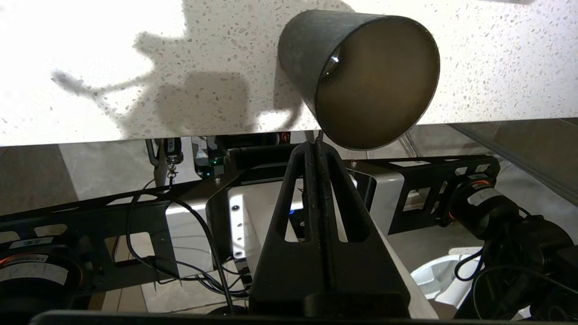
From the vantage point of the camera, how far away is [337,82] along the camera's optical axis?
254 mm

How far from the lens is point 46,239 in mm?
357

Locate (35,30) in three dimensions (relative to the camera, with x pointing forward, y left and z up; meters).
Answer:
(0.197, 0.171, 0.091)

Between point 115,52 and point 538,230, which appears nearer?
point 115,52

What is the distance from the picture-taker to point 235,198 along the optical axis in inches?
16.59

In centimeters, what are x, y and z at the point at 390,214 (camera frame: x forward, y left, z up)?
(52.6, -17.9, -8.8)

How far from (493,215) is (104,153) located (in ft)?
4.15

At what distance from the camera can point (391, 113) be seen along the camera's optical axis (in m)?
0.20

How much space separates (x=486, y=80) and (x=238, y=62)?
296 millimetres

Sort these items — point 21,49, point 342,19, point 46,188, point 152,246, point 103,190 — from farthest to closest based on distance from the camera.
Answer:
point 103,190, point 46,188, point 152,246, point 21,49, point 342,19

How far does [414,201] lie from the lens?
1.778 feet

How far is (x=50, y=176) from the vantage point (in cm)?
104.7

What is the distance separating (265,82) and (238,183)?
8.11 inches

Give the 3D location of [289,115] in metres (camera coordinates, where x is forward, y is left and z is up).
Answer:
(0.288, 0.001, 0.049)

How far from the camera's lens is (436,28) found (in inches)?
11.67

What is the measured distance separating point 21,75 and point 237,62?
0.15m

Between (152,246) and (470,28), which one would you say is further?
(152,246)

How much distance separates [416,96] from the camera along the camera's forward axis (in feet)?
0.62

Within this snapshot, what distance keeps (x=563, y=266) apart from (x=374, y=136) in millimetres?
399

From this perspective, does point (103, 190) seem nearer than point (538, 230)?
No

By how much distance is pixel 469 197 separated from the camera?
1.694ft

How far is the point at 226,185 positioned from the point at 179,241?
0.10 meters

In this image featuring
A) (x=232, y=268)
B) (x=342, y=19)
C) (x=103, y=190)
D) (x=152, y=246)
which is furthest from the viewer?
(x=103, y=190)
